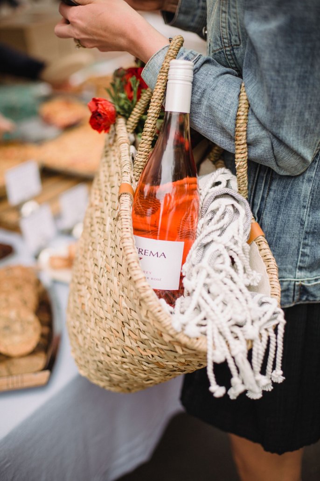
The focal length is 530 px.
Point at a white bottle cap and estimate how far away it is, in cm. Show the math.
Location: (179, 86)
Opposite edges: (177, 111), (182, 60)
Apparent span = √((182 − 177)² + (111 − 60)²) = 51 px
Real span ≈ 5.8 cm
Distance from the camera = focal length × real span / apparent span = 530 × 5.8 / 51 = 60.3 cm
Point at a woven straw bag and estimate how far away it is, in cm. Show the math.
Location: (117, 276)
Opposite edges: (117, 389), (177, 35)
Apparent span = √((177 − 117)² + (389 − 35)²) = 359 px
Real span ≈ 44.2 cm
Distance from the camera = focal length × real span / apparent span = 530 × 44.2 / 359 = 65.3 cm
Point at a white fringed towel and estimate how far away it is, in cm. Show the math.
Location: (230, 293)
Opposite edges: (211, 174), (247, 395)
Apparent span = √((247 − 211)² + (395 − 174)²) = 224 px
Real span ≈ 24.5 cm
Distance from the camera = focal length × real span / apparent span = 530 × 24.5 / 224 = 58.0 cm
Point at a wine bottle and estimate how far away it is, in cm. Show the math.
Location: (169, 193)
Opposite edges: (159, 297), (180, 60)
Apparent span = √((180 − 159)² + (297 − 60)²) = 238 px
Real span ≈ 29.1 cm
Distance from the camera = focal length × real span / apparent span = 530 × 29.1 / 238 = 64.8 cm
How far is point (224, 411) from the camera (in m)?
0.817
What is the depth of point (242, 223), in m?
0.622
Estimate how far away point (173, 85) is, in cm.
59.3
